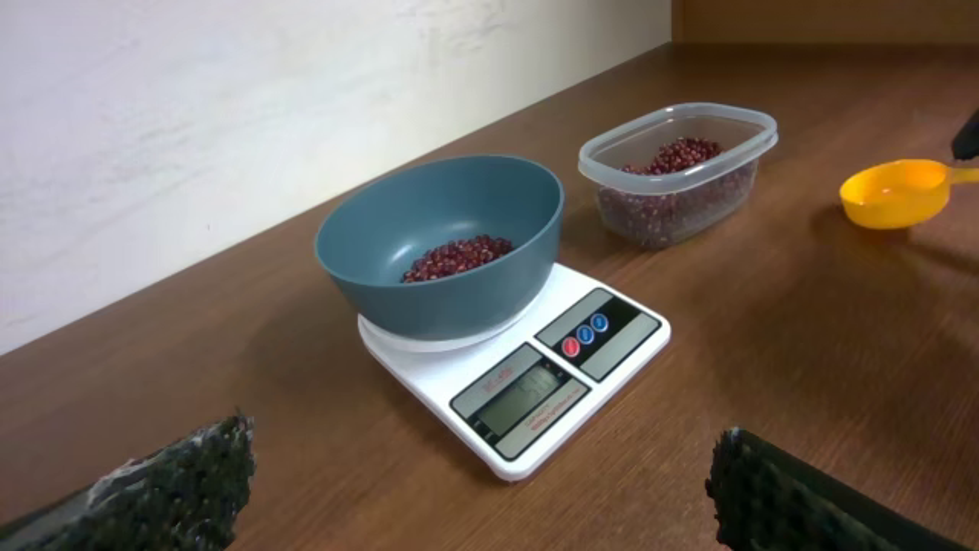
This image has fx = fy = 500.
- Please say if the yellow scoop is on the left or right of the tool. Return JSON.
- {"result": "right"}
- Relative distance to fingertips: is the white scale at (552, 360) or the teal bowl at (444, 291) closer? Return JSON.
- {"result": "teal bowl"}
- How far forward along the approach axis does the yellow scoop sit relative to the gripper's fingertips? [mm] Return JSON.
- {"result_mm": 304}
